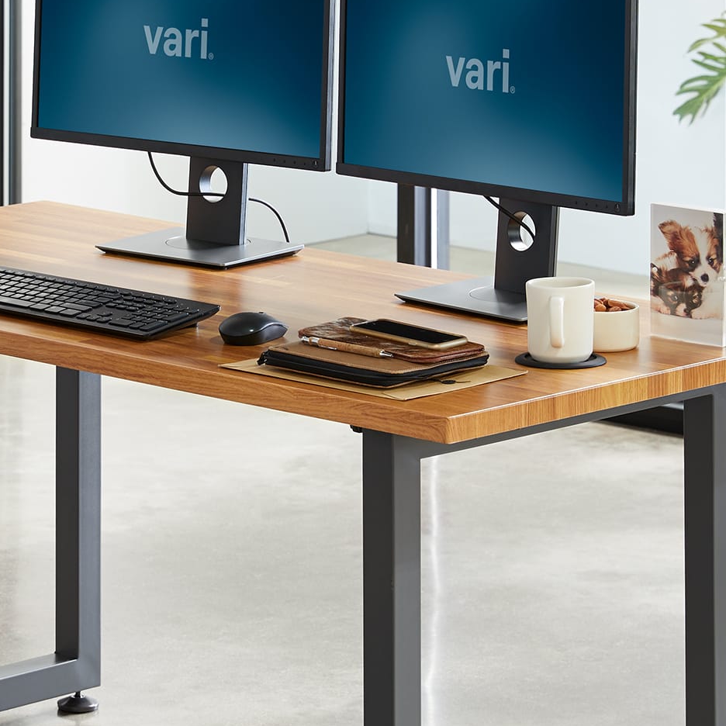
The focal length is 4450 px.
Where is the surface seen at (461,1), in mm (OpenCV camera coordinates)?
(133, -488, 6011)

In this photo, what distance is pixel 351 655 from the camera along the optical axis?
7823mm

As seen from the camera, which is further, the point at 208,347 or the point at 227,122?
the point at 227,122

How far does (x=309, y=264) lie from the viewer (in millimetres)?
6616

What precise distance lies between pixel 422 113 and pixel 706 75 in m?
4.44

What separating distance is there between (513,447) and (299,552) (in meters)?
1.83

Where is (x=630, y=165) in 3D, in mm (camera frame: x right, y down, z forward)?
(342, -253, 5704)

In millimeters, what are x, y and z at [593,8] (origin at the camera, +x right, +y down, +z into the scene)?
(297, -457, 5746)

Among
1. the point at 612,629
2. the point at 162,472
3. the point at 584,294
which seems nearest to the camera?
the point at 584,294

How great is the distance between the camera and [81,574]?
727 cm

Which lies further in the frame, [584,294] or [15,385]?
[15,385]

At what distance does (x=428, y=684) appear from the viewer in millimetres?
7502

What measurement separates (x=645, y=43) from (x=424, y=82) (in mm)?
4698

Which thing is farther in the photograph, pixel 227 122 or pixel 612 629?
pixel 612 629

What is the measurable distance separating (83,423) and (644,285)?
4045 mm

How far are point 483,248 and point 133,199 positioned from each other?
179 centimetres

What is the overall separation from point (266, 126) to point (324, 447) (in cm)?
415

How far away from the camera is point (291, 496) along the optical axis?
32.2ft

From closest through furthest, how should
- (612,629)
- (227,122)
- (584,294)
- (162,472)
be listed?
1. (584,294)
2. (227,122)
3. (612,629)
4. (162,472)

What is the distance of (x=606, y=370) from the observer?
17.5 ft

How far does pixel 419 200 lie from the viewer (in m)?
11.7

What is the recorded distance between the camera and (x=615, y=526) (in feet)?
30.7

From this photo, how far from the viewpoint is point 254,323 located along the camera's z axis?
18.3ft
